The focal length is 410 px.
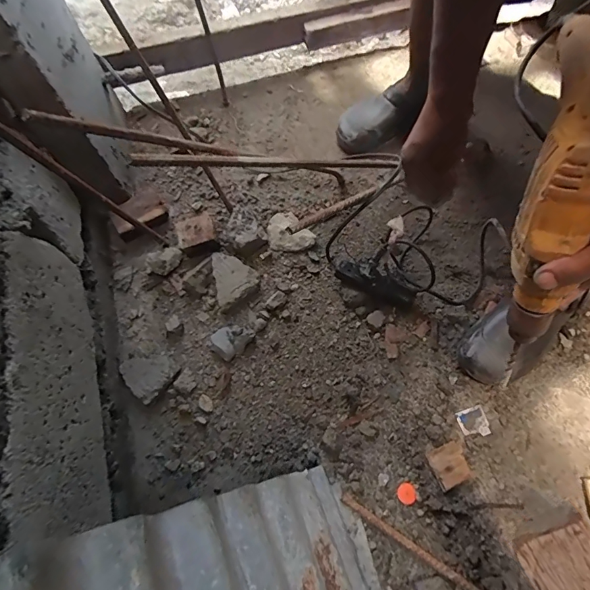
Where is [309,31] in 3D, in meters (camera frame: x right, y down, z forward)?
(0.036, -0.627, 0.955)

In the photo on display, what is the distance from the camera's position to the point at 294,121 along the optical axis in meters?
0.971

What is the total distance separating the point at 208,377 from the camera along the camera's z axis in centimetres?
72.2

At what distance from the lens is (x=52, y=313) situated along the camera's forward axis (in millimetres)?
554

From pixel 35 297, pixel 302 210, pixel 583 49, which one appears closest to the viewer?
pixel 583 49

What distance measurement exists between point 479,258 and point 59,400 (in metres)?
0.710

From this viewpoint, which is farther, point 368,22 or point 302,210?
point 368,22

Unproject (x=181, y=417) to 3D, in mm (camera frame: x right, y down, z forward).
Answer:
(-184, 199, 698)

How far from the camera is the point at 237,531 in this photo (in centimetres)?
34.6

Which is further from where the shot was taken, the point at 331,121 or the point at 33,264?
the point at 331,121

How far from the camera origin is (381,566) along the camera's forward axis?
23.12 inches

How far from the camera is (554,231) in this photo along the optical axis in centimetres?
33.8

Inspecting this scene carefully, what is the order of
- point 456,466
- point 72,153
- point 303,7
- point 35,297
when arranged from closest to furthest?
1. point 35,297
2. point 456,466
3. point 72,153
4. point 303,7

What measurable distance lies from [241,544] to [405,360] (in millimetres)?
439

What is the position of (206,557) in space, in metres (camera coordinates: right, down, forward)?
(-0.058, 0.175, 0.289)

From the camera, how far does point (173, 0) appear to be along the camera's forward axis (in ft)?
6.486

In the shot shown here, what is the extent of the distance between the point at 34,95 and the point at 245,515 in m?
0.632

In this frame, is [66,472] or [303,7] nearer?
[66,472]

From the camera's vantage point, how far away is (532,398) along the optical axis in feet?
2.189

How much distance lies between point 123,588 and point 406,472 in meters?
0.501

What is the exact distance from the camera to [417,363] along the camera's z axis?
0.702 metres

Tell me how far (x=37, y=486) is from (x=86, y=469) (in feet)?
0.328

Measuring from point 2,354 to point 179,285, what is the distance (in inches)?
14.69
